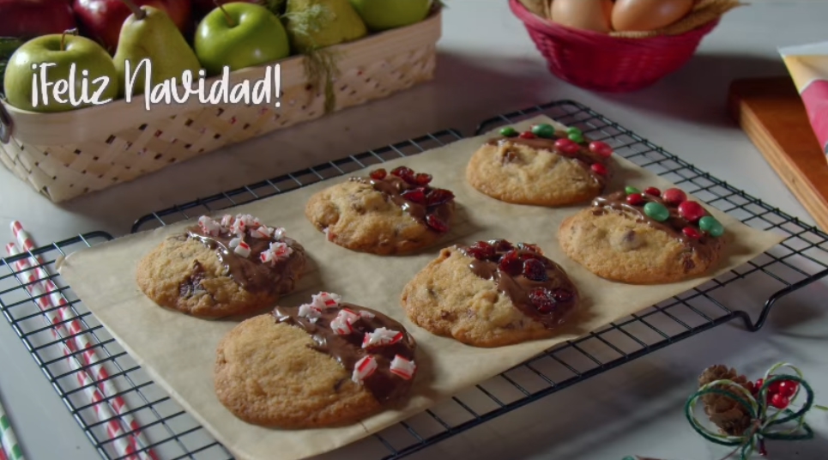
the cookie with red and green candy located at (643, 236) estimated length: 8.7cm
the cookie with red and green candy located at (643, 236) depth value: 72.3cm
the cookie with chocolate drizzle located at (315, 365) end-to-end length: 9.0cm
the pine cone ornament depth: 60.6cm
